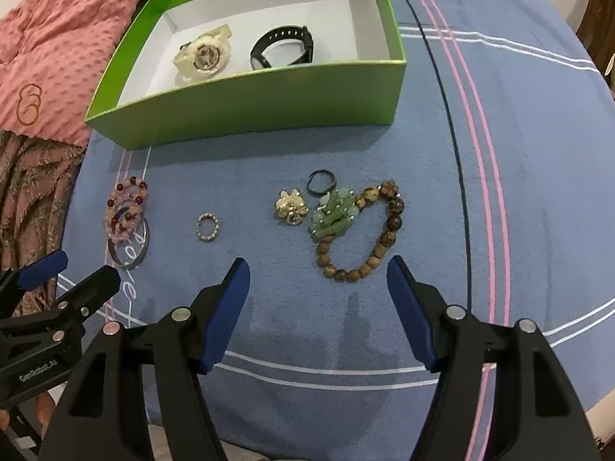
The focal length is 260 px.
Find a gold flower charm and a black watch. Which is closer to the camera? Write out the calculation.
Gold flower charm: at (289, 206), depth ~ 18.2 cm
Black watch: at (285, 33), depth ~ 22.7 cm
Compare the depths: 18.2 < 22.7
Answer: gold flower charm
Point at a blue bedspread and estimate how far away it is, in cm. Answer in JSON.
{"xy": [506, 148], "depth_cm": 18.5}
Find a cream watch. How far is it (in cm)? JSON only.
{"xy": [201, 57], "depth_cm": 21.7}
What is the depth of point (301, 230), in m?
0.187
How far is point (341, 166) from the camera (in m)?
0.198
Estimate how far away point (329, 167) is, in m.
0.198
